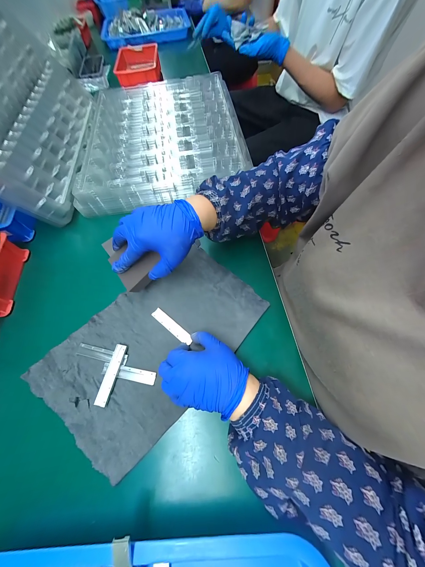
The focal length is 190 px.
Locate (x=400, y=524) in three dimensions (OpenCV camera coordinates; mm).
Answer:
(155, 198, 154)

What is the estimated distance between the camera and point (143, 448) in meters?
0.241

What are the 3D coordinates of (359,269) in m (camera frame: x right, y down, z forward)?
(0.148, -0.014, 0.187)

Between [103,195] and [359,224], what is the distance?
0.442 meters

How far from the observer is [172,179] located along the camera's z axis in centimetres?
39.4

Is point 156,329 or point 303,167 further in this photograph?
point 156,329

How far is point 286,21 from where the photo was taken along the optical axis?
657 millimetres

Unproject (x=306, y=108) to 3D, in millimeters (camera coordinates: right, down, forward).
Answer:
(356, -661, 709)

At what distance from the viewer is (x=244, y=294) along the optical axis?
1.070ft

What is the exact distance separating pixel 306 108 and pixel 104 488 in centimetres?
115.7

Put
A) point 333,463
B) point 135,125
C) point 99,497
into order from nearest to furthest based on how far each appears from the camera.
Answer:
point 333,463 < point 99,497 < point 135,125

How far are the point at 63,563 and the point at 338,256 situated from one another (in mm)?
417

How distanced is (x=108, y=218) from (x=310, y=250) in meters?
0.424

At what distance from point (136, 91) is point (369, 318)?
0.785 metres

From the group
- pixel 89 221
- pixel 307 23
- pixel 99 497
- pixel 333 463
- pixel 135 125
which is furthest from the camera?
pixel 307 23

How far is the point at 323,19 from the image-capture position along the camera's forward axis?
545mm

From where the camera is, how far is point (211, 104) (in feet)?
1.657

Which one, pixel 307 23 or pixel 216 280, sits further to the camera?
pixel 307 23

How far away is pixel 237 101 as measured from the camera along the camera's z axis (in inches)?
34.06

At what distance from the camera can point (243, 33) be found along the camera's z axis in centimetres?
55.8

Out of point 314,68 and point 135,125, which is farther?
point 314,68

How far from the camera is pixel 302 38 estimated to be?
606 mm

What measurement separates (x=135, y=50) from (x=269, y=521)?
3.851 feet
